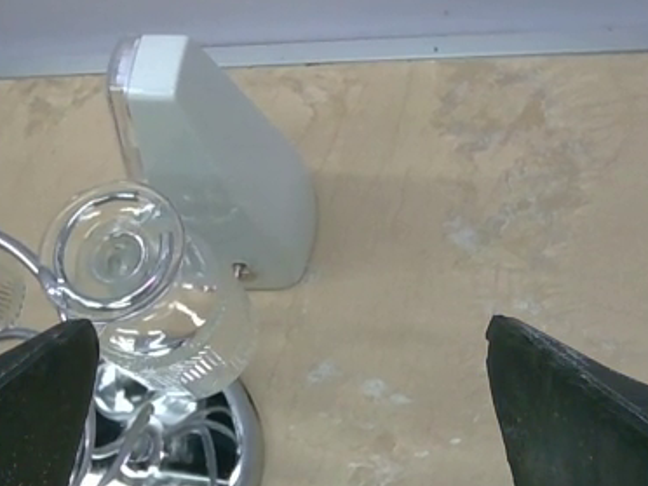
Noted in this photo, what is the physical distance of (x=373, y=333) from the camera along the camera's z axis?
463 millimetres

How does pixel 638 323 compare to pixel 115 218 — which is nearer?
pixel 115 218

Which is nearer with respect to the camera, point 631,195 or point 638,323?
point 638,323

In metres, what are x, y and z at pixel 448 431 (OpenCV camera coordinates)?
(0.078, 0.118, 0.432)

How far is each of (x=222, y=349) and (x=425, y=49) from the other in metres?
0.344

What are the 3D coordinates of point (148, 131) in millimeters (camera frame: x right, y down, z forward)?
(-87, -55, 338)

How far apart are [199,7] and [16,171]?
0.667 ft

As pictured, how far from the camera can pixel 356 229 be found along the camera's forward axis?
19.46 inches

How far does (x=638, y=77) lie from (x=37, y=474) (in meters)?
0.509

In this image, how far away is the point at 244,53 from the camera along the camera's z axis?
575 millimetres

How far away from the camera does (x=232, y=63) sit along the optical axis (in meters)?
0.572

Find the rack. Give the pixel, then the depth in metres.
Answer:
(168,476), 0.423 metres

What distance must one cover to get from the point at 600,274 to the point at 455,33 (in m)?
0.229

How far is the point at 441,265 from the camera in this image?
1.555 feet

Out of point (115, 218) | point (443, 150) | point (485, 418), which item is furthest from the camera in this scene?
point (443, 150)

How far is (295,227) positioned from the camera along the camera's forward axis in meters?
0.455

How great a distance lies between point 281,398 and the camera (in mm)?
454

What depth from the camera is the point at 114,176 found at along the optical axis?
1.779 ft
